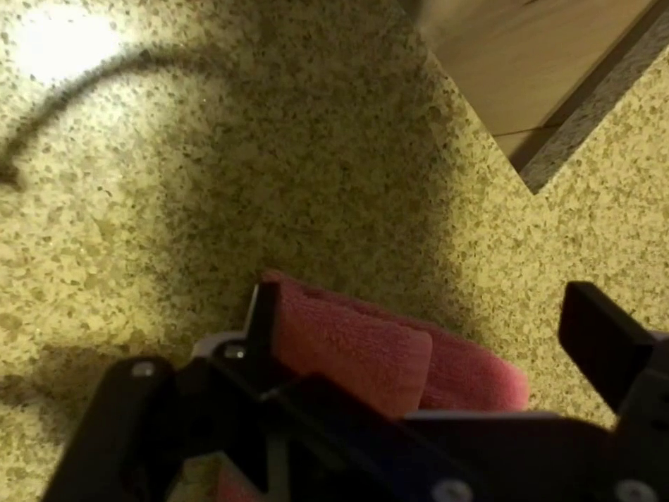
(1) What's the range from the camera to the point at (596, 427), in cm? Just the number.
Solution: 9.6
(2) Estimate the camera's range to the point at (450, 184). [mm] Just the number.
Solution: 308
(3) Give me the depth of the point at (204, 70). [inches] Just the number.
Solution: 9.9
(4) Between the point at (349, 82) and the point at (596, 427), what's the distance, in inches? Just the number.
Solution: 8.9
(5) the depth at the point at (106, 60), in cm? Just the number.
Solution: 23.4
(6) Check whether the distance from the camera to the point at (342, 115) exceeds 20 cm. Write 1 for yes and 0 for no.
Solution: 1
